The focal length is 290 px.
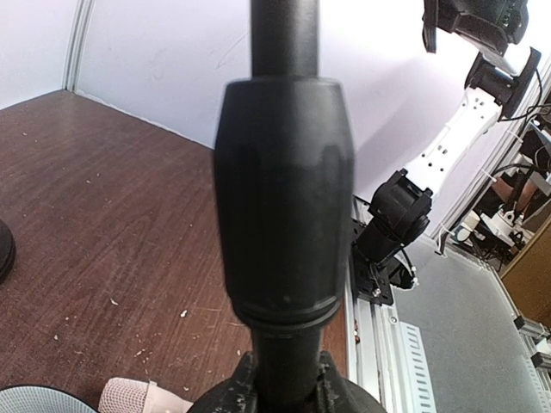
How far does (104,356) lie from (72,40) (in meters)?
0.703

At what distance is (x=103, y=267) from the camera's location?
25.4 centimetres

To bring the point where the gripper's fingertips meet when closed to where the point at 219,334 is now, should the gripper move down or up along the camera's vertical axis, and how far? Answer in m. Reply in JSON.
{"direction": "down", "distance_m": 0.061}

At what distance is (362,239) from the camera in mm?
447

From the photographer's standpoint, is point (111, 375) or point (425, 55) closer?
point (111, 375)

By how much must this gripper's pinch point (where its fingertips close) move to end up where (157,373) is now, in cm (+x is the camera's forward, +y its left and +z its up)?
(10.6, 10.5, -7.8)

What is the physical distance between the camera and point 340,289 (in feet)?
0.195

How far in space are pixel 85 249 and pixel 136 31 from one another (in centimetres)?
51.6

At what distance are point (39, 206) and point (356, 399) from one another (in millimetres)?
375

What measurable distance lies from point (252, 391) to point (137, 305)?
0.217m

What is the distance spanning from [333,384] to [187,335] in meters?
0.210

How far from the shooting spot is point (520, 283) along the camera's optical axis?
6.700 ft

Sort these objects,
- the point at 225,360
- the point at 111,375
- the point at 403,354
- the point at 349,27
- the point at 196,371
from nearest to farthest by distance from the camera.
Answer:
the point at 111,375 → the point at 196,371 → the point at 225,360 → the point at 403,354 → the point at 349,27

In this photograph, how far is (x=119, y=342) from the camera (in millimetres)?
204

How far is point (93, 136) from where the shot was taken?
419 mm

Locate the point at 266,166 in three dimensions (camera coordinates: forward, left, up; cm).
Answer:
(4.4, 0.3, 0.7)

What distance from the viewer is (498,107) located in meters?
0.325

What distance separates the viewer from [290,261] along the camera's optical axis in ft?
0.168

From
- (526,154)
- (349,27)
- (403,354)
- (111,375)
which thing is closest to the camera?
(111,375)

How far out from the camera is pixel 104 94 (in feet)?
1.887

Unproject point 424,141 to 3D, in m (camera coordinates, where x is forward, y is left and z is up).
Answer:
(0.569, -0.308, 0.161)

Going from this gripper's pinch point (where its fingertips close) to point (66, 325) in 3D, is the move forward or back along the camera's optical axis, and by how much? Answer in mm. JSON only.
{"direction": "forward", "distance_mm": 96}

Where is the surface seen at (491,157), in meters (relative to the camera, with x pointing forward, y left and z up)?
(0.543, -0.481, 0.132)

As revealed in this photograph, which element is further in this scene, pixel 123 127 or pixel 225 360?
pixel 123 127

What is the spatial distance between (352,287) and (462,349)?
223 millimetres

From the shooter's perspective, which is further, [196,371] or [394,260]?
[394,260]

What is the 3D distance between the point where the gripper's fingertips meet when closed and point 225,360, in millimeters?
173
